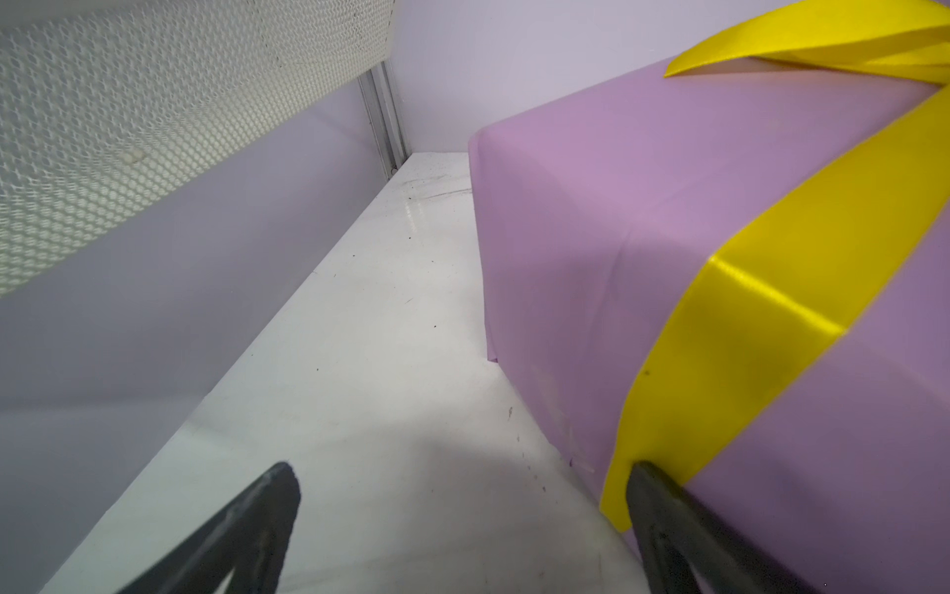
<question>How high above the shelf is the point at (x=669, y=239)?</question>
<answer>About 13.0 centimeters.</answer>
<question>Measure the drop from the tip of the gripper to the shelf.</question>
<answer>About 7.4 centimeters.</answer>
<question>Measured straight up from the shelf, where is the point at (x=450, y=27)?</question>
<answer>About 12.0 centimeters.</answer>
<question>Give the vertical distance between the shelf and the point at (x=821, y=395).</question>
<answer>About 12.1 centimeters.</answer>
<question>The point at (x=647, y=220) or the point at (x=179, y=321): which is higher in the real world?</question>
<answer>The point at (x=647, y=220).</answer>
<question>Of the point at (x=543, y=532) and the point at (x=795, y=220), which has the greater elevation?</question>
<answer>The point at (x=795, y=220).</answer>
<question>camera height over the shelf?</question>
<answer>About 17.5 centimeters.</answer>
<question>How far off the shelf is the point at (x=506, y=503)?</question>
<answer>About 0.0 centimeters.</answer>
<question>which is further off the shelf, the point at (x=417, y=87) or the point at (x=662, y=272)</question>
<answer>The point at (x=662, y=272).</answer>
